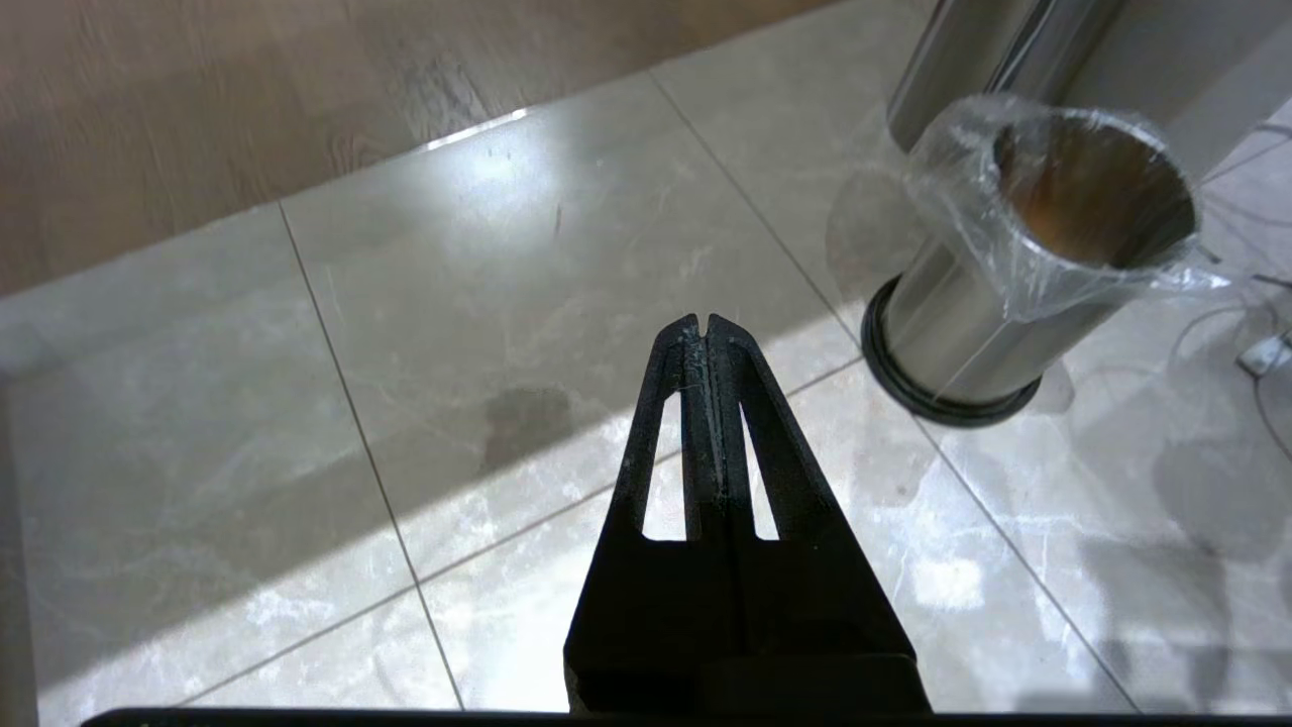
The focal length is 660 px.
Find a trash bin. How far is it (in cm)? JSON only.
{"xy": [1047, 188], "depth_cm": 68.9}
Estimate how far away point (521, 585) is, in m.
0.714
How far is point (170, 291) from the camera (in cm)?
87.2
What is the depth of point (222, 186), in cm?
96.4
